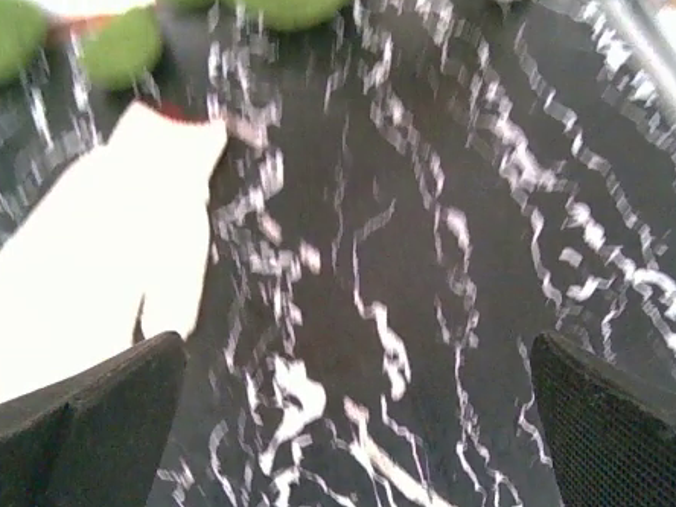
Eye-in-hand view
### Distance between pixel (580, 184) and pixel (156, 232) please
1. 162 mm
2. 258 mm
2. 258 mm

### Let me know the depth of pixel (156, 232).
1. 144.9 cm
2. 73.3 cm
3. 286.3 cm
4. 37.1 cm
4. 37.1 cm

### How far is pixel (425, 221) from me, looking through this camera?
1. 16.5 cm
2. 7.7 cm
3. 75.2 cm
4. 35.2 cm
4. 35.2 cm

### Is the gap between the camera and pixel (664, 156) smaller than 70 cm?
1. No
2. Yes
2. Yes

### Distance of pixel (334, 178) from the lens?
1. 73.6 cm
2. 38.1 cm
2. 38.1 cm

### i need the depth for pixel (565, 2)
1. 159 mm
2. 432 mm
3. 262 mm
2. 432 mm

